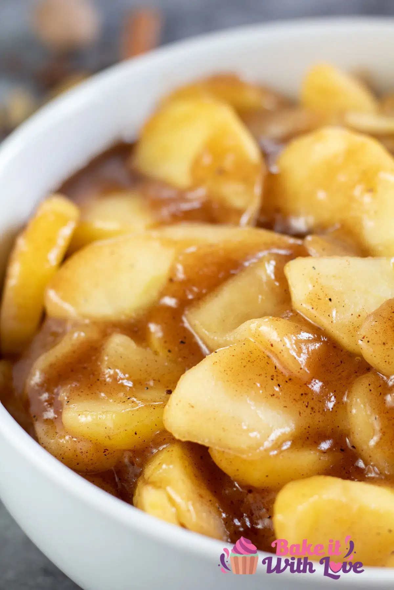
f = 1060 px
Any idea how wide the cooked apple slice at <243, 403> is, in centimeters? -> 3.3 centimeters
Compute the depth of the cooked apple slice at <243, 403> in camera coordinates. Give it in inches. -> 12.0 inches
